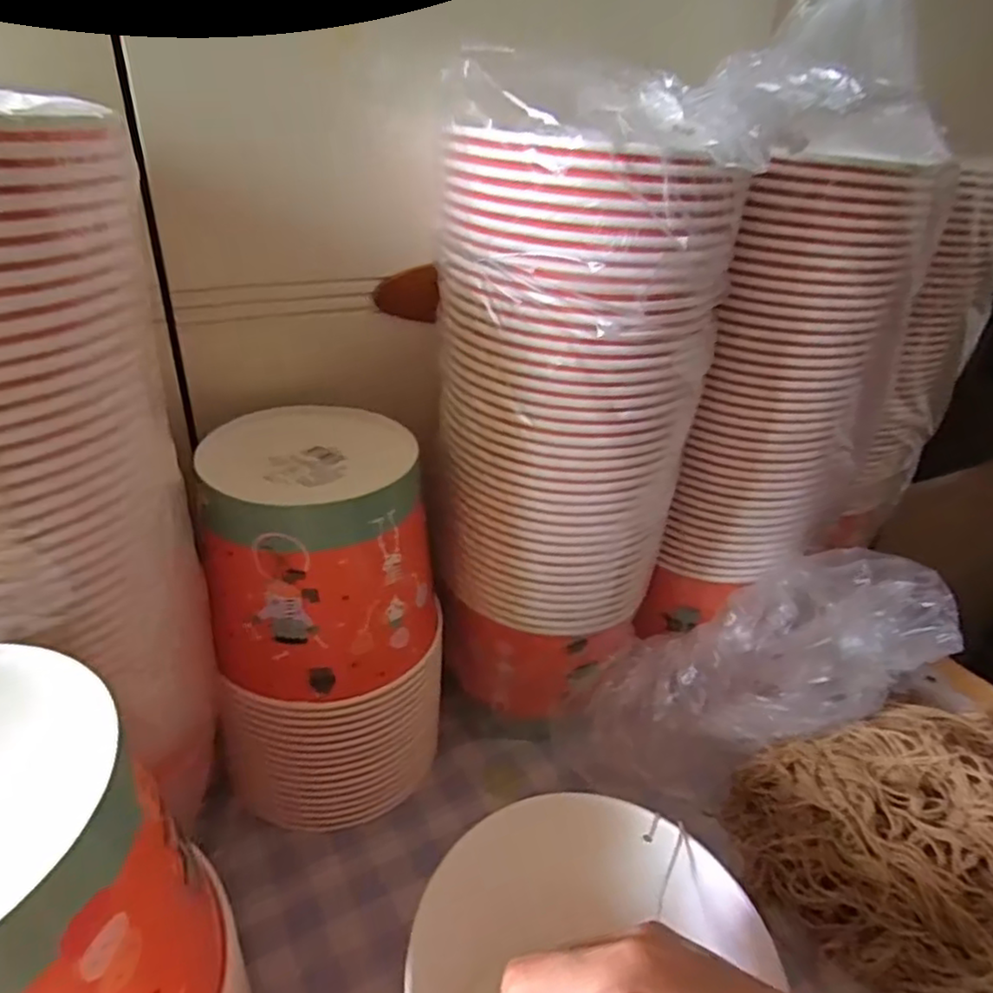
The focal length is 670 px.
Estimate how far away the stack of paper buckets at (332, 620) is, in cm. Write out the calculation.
Endpoints: (295, 406), (343, 829)
Actual span ≈ 28.4 cm
Apparent span = √((343 - 295)² + (829 - 406)²) = 426 px
Depth = focal length · actual span / apparent span = 670 · 28.4 / 426 = 44.7 cm
